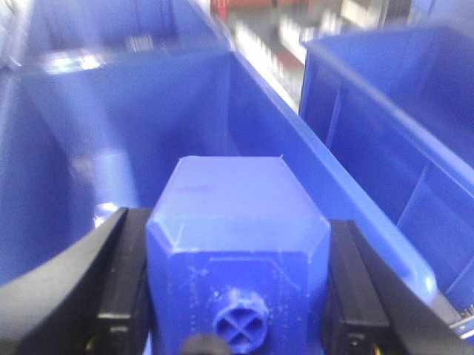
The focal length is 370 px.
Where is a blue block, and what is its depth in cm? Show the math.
Position in the image: (238, 233)
Opposite edges: (148, 255), (327, 255)
Apparent size = 327 - 148 = 179 px
Physical size ≈ 4.2 cm
Depth = focal length * physical size / apparent size = 370 * 4.2 / 179 = 8.7 cm
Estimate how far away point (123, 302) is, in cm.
8.1
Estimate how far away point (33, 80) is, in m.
0.535
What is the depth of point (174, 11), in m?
0.893
